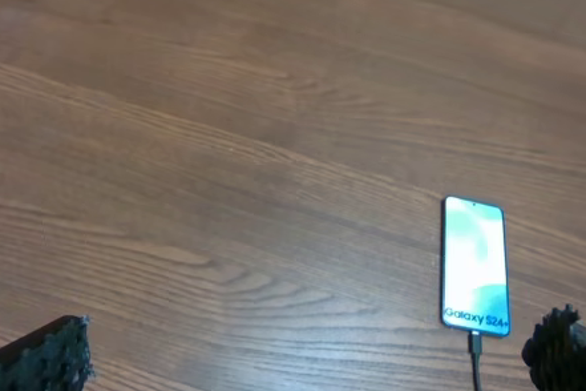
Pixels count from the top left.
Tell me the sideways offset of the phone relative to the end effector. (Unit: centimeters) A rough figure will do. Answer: right by 20
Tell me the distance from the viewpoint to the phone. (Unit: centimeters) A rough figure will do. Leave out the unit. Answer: 48
